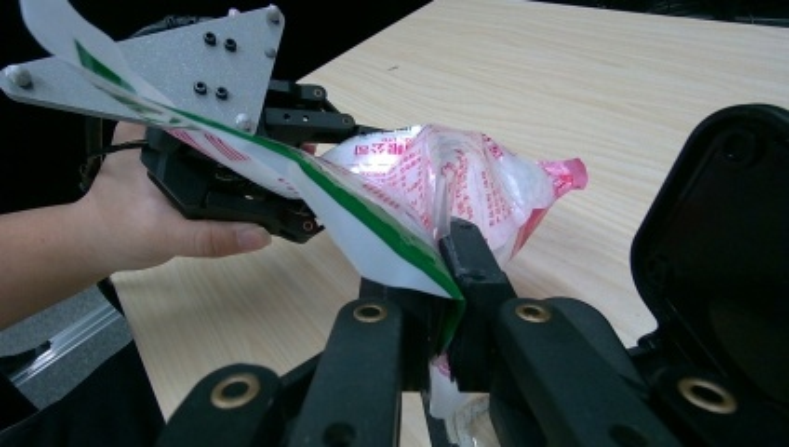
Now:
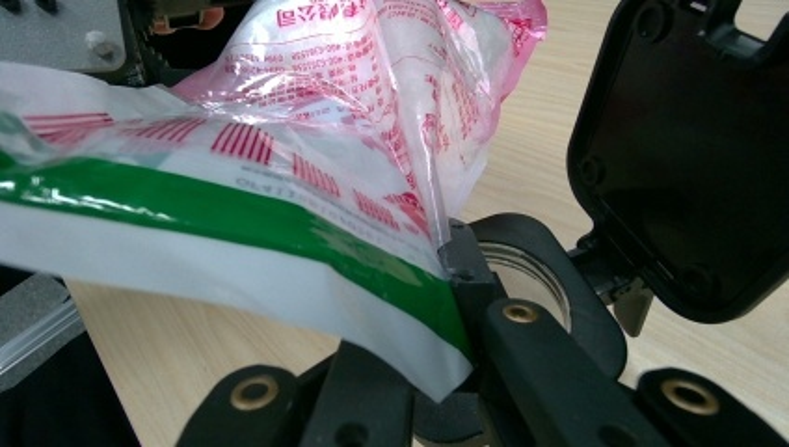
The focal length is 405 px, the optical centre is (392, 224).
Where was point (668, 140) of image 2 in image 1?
[752, 267]
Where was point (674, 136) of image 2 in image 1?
[759, 266]
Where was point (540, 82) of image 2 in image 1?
[592, 126]
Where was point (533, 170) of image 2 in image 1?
[582, 223]
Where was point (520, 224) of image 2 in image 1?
[576, 311]
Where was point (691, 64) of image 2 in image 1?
[785, 201]
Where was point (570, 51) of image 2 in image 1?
[625, 92]
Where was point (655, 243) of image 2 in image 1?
[730, 363]
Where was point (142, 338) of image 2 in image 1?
[190, 369]
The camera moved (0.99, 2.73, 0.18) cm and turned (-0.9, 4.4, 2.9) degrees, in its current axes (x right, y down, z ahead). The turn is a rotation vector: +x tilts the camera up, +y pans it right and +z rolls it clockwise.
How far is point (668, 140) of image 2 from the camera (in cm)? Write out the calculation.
Same point in image 1: (752, 267)
Lens distortion: small
Without the rotation = (752, 267) rotated by (0.9, -4.4, -2.9) degrees = (701, 242)
Shift in y = 242 - 140 = 102 px
Pixels from centre = 242 - 224 = 18 px
Depth = (focal length · move down - pixels from centre · move ahead) / shift = (405 · 2.73 - 18 · 0.18) / 102 = (1105.65 - 3.24) / 102 = 1102.41 / 102 = 10.8 cm
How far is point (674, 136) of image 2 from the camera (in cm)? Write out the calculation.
Same point in image 1: (759, 266)
Lens distortion: small
Without the rotation = (759, 266) rotated by (0.9, -4.4, -2.9) degrees = (707, 240)
Shift in y = 240 - 136 = 104 px
Pixels from centre = 240 - 224 = 16 px
Depth = (focal length · move down - pixels from centre · move ahead) / shift = (405 · 2.73 - 16 · 0.18) / 104 = (1105.65 - 2.88) / 104 = 1102.77 / 104 = 10.6 cm
